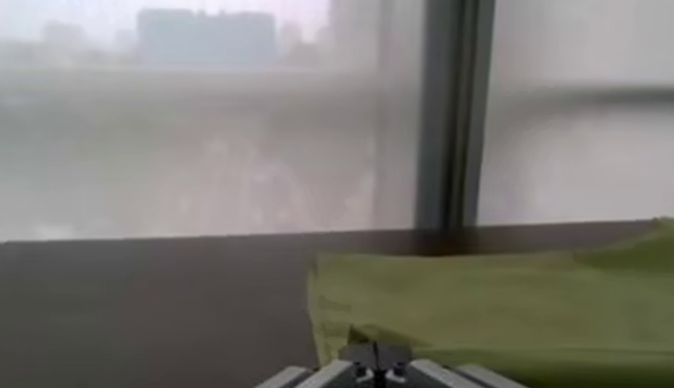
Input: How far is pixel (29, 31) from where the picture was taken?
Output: 646 mm.
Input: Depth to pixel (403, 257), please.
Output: 485 mm.
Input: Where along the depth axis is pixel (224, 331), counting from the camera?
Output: 370 mm.
